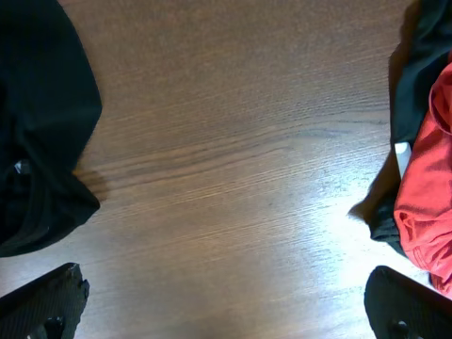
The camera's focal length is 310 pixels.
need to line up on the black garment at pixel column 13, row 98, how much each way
Left by 18.4 cm and up by 1.8 cm
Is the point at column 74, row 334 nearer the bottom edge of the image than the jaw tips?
Yes
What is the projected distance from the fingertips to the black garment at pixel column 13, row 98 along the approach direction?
19.0 cm
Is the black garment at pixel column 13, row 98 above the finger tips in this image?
Yes
